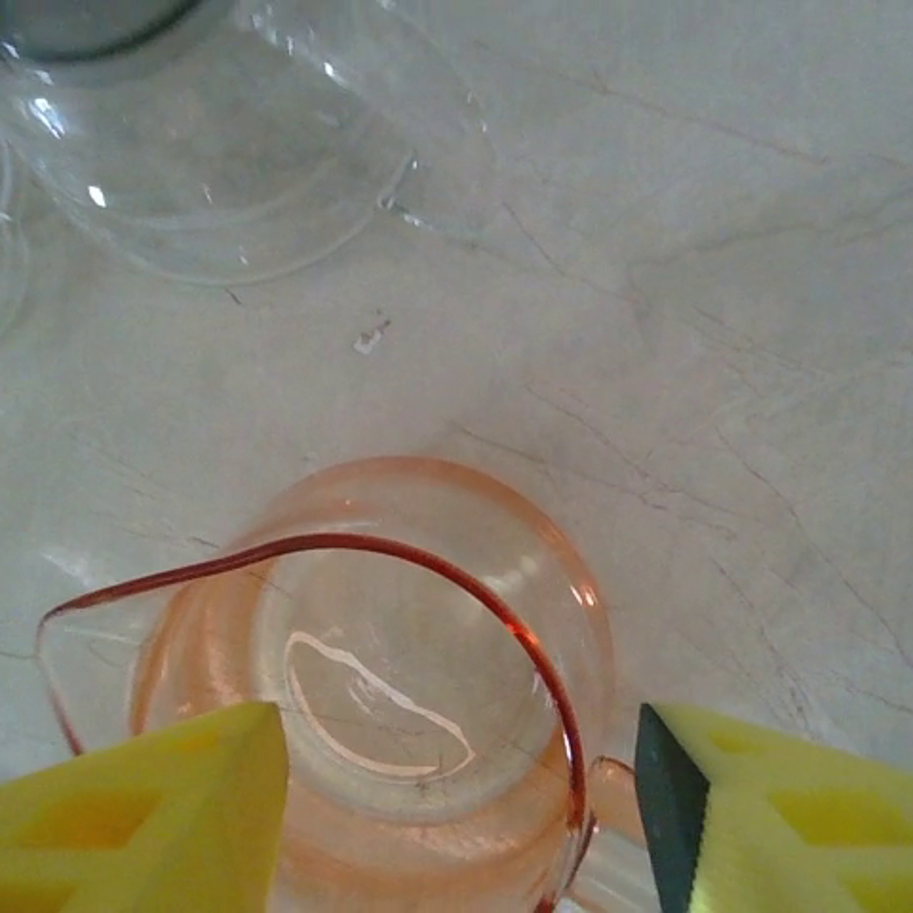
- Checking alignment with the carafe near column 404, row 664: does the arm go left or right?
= left
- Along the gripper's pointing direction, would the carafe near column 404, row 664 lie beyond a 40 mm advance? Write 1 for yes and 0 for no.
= 1
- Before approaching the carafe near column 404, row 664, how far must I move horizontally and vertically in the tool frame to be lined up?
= left 14 mm and down 61 mm
